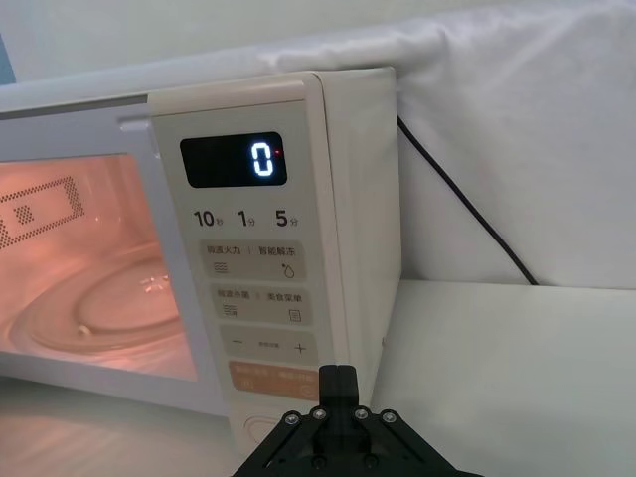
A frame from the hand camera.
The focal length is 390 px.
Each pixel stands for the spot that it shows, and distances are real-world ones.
- Now find how far the spot at (202, 170) is from the spot at (157, 45).
- 55.3 centimetres.
- distance from camera to the spot at (435, 136)?
- 43.0 centimetres.
- How far away does the spot at (232, 360) sit from the point where this was shot?
- 23.4 centimetres.
- What's the difference between how far the spot at (157, 45) is and how far the spot at (377, 21) is from the camera?
- 11.9 centimetres.
- Camera-to-spot at (234, 34) range?
- 56.5 centimetres.
